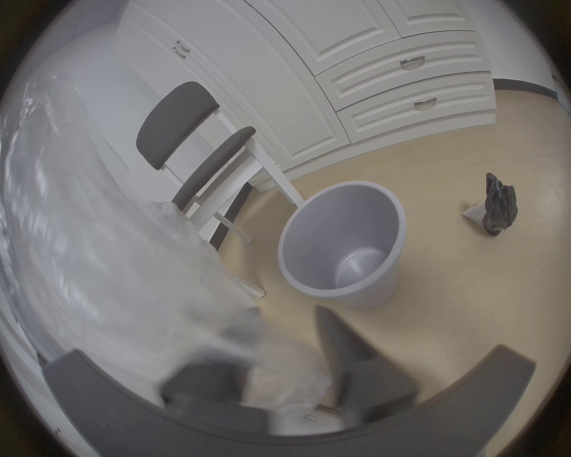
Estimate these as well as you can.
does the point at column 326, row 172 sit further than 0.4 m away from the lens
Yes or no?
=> yes
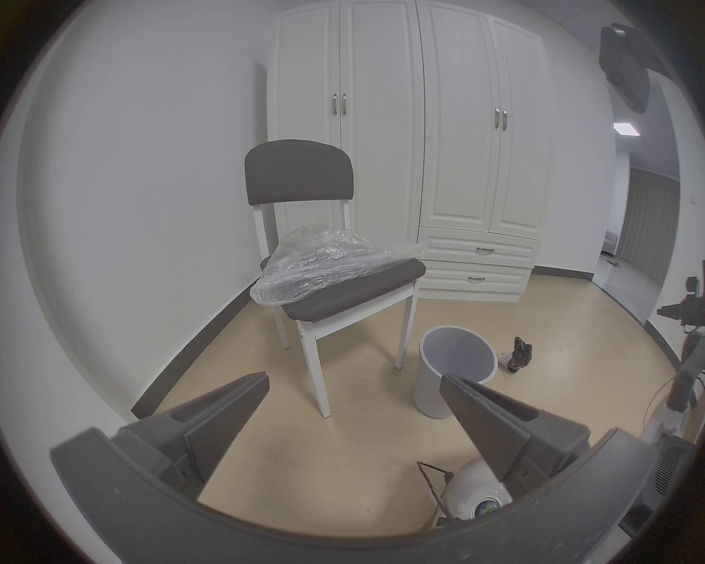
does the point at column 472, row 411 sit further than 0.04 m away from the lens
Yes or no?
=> yes
